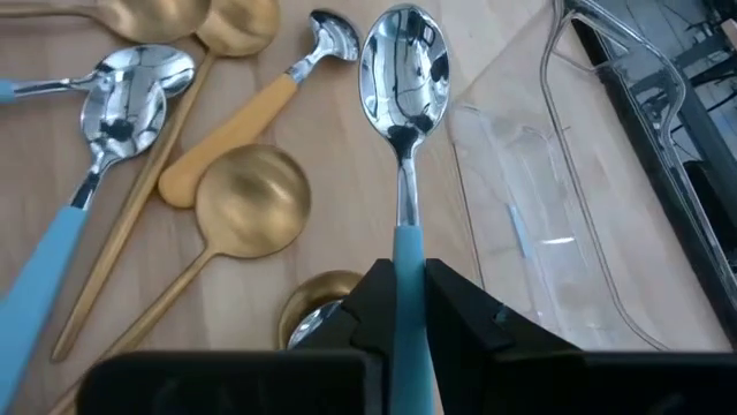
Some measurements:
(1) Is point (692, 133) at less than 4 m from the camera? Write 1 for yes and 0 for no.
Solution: 1
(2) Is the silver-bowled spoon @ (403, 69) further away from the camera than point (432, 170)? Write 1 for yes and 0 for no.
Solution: 0
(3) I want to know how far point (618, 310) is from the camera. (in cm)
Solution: Roughly 33.0 cm.
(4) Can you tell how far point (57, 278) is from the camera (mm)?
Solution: Roughly 132 mm.
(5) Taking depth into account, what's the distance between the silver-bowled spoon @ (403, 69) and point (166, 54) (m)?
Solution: They're about 0.129 m apart.
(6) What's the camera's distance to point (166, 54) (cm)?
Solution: Roughly 17.5 cm from the viewpoint.
